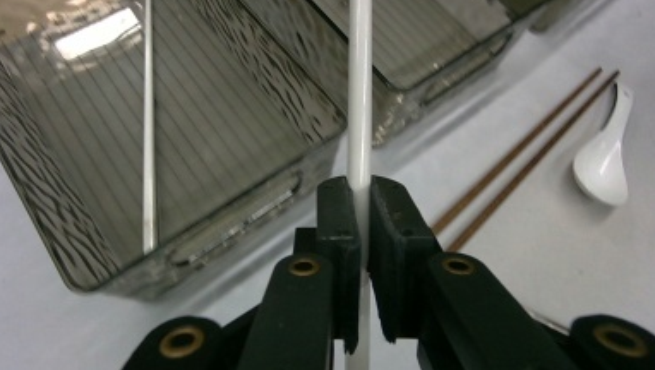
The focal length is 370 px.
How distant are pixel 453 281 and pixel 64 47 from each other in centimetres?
34.5

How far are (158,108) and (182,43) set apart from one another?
0.205 ft

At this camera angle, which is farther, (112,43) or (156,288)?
(112,43)

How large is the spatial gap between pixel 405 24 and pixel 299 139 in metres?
0.148

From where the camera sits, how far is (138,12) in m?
0.306

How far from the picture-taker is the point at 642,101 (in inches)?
12.57

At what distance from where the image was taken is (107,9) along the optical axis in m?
0.304

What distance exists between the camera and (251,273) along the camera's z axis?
0.241 meters

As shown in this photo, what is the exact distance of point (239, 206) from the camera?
187 millimetres

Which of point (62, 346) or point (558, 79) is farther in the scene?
point (558, 79)

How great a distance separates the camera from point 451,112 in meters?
0.298

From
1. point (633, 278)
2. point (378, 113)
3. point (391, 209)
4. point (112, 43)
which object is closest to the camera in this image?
point (391, 209)

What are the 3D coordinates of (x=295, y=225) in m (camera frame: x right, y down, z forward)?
(-0.022, 0.027, 0.253)

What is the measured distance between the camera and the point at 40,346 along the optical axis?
0.707 ft

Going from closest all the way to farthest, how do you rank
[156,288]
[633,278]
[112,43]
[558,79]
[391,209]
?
[391,209] < [156,288] < [633,278] < [112,43] < [558,79]

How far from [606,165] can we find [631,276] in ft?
0.272

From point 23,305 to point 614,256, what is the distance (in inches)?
15.52

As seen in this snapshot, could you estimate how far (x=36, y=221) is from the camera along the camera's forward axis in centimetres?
16.4

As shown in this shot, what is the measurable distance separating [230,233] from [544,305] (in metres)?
0.212

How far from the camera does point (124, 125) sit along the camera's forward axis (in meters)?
0.269

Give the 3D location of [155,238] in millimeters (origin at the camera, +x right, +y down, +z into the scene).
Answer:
(-112, 35, 241)

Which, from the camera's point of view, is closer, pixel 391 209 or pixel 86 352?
pixel 391 209

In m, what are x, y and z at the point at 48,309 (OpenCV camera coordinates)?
(-0.169, 0.076, 0.223)
